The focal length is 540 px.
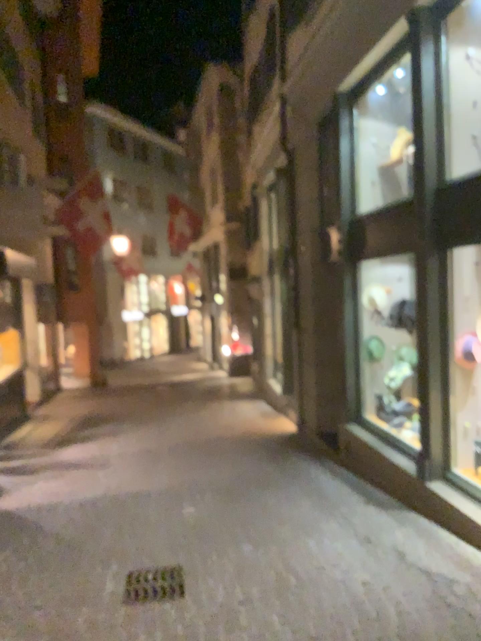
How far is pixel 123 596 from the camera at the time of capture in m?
3.36

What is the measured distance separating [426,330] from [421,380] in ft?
1.44

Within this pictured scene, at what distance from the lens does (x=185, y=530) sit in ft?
14.3

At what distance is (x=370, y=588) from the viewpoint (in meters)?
3.24

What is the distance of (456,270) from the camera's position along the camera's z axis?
4.33 meters

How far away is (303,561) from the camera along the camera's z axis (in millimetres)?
3678

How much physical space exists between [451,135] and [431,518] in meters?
3.07

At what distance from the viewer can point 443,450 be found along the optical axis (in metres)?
4.51

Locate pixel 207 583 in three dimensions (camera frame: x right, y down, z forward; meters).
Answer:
(-0.20, 1.71, 3.45)

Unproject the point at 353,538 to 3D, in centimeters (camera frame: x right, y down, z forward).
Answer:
(84, 166, 401)

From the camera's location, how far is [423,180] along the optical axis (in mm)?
4387

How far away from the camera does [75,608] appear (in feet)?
10.6

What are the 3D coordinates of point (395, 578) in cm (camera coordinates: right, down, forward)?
(96, 163, 335)

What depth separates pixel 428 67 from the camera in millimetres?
4391
